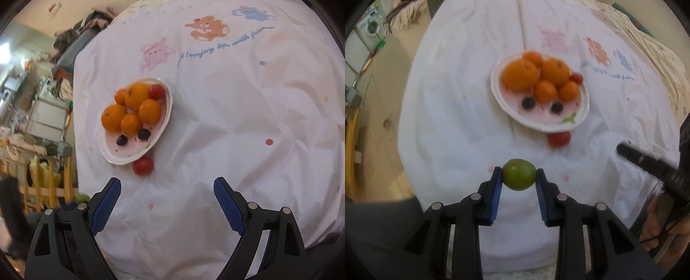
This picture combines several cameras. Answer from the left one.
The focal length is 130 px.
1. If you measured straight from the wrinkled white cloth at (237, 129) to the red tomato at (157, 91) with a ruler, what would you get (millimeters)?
146 mm
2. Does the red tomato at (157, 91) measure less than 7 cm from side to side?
yes
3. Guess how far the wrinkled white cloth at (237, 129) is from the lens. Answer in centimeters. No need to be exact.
17 cm
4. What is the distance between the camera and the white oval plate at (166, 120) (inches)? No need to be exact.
8 in
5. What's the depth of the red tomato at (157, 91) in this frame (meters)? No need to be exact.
0.22 m
